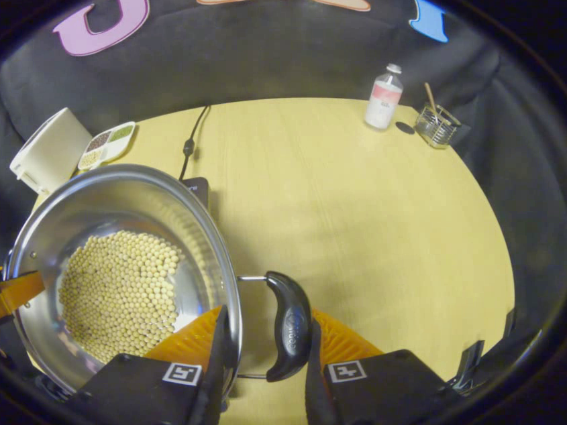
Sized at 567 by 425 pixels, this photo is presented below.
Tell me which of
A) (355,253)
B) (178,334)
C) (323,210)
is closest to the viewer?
(178,334)

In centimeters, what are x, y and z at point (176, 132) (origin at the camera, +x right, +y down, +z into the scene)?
(-23.1, -20.7, 40.6)

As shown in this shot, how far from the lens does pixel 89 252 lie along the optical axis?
180 mm

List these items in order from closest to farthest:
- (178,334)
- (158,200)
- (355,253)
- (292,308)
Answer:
(178,334)
(292,308)
(158,200)
(355,253)

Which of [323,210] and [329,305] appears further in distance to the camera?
[323,210]

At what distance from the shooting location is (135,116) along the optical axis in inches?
16.25

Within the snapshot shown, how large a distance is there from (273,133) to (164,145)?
22.8 cm

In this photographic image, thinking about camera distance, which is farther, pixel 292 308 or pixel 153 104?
pixel 153 104

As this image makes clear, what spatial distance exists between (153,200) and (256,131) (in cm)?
31.1

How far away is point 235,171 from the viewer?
0.35 m

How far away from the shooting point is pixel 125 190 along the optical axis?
0.16 m

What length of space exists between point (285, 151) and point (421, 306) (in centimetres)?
36.6

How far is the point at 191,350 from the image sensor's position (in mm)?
75

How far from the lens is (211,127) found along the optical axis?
1.373 feet

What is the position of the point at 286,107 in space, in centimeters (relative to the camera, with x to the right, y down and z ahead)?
(1.5, -29.2, 47.1)

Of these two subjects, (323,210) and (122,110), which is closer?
(323,210)

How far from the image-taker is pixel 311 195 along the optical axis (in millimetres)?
328

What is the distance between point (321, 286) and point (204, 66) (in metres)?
0.54

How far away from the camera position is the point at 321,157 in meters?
0.38

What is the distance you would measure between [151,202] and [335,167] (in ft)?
0.98

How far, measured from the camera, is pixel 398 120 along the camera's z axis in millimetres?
485

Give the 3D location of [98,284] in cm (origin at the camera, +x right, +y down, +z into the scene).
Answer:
(-21.3, 9.5, 16.8)

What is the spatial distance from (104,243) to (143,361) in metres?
0.21
